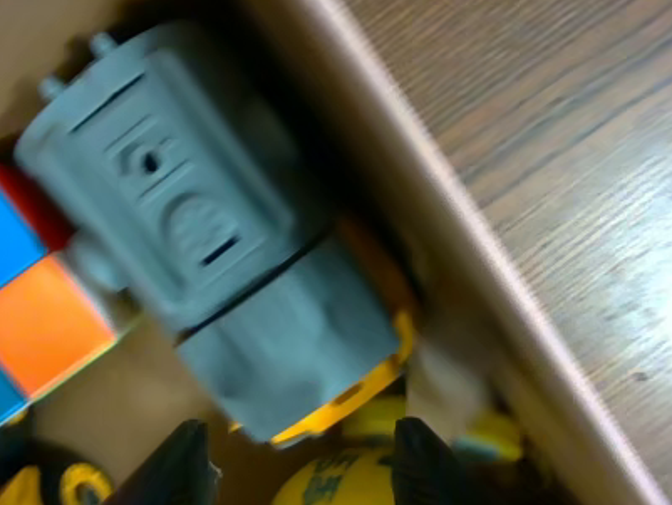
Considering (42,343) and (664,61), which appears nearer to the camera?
(42,343)

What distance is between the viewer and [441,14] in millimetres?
170

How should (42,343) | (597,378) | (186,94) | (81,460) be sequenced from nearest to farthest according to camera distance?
(186,94)
(42,343)
(81,460)
(597,378)

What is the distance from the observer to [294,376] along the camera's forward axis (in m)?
0.11

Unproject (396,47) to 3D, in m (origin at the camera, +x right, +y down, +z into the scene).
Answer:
(0.018, -0.064, 0.170)

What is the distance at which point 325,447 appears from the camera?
0.17 m

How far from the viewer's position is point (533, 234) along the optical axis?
0.598 ft

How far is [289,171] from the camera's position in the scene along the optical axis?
0.10 m

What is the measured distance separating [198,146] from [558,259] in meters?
0.13

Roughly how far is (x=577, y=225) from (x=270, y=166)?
12.3cm

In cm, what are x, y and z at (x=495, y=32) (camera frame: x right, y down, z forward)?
(5.0, -6.9, 17.3)

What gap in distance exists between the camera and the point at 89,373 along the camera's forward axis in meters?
0.17

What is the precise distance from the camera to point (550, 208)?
7.16 inches

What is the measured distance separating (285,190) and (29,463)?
0.12 m

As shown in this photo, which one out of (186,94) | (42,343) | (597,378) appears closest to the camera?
(186,94)

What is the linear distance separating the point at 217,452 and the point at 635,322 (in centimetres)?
14.8

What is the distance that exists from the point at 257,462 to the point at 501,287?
129mm

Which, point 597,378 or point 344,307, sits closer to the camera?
point 344,307

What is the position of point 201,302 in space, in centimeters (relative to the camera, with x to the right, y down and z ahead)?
(-2.6, 1.0, 10.3)

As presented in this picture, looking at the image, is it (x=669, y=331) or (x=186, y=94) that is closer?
(x=186, y=94)

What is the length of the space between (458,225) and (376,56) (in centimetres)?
11.1

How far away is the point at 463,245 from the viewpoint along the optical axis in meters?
0.08

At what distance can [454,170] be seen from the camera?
17.7 centimetres
